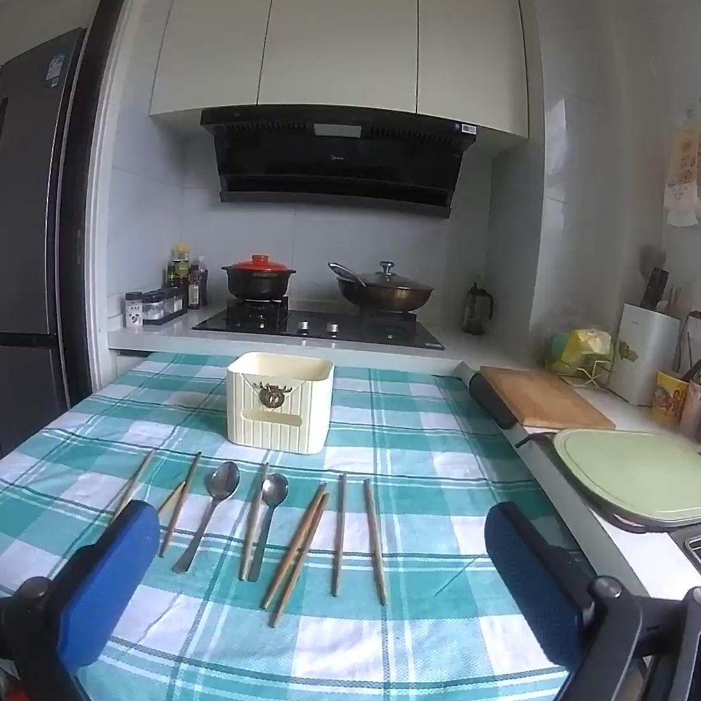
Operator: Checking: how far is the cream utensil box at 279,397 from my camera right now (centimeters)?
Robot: I'd say 59.9 cm.
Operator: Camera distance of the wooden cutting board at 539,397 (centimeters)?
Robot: 72.4 cm or so.
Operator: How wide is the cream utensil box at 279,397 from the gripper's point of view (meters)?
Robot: Roughly 0.164 m.
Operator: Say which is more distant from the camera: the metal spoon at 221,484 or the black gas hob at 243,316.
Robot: The black gas hob.
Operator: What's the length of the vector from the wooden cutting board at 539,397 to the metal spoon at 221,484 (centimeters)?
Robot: Roughly 63.0 cm.
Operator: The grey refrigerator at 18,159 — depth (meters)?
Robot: 0.832 m or so.
